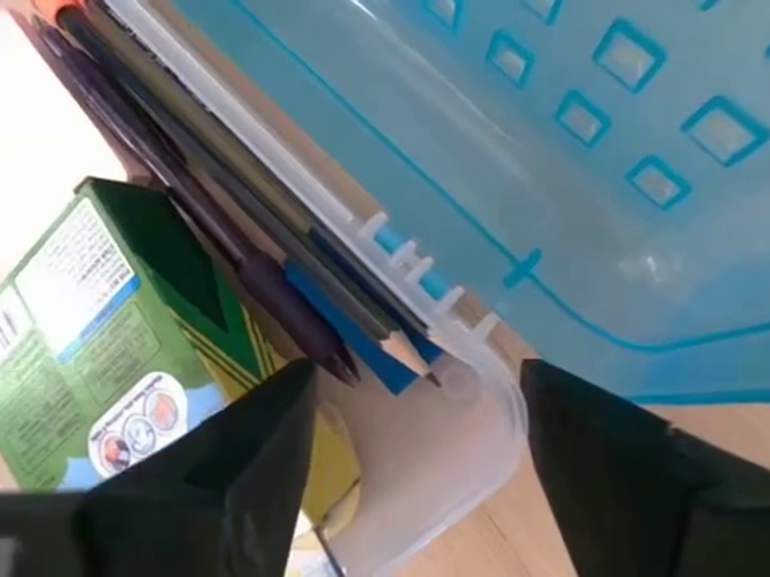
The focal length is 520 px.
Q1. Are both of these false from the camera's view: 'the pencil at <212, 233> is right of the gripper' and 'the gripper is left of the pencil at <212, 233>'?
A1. yes

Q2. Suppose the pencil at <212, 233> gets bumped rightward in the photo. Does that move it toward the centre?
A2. yes

